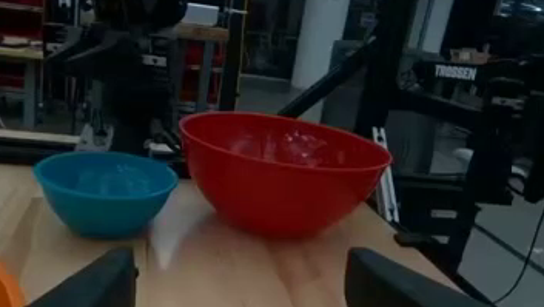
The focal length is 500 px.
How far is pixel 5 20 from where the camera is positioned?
3.08 metres

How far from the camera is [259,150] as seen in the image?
708mm

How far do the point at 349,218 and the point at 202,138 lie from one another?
0.755ft

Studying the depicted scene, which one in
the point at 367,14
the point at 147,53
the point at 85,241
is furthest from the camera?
the point at 367,14

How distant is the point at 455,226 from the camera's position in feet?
2.93

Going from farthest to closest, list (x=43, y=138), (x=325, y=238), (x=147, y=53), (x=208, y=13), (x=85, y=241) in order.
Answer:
(x=208, y=13) > (x=43, y=138) > (x=325, y=238) > (x=147, y=53) > (x=85, y=241)

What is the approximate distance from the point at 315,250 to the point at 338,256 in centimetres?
2.7

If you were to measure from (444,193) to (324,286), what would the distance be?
445 millimetres

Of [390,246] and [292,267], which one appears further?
[390,246]

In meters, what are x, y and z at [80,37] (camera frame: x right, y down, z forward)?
(-0.220, -0.133, 0.560)

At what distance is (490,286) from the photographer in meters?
2.66

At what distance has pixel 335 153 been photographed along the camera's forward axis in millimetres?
671

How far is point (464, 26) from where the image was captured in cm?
551.3

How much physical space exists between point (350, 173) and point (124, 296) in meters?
0.45

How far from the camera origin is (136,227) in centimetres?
50.9

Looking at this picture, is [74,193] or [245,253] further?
[245,253]

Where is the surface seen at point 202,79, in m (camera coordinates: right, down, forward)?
(-0.474, -0.495, 3.368)

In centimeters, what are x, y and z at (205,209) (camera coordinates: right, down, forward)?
(-8.7, 7.3, 64.2)

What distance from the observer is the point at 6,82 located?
127.89 inches

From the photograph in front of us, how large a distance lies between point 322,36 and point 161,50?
4.92 metres

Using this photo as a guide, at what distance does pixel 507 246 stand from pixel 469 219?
2.55m

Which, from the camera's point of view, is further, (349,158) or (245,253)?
(349,158)

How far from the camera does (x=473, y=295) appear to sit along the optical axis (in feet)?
1.76
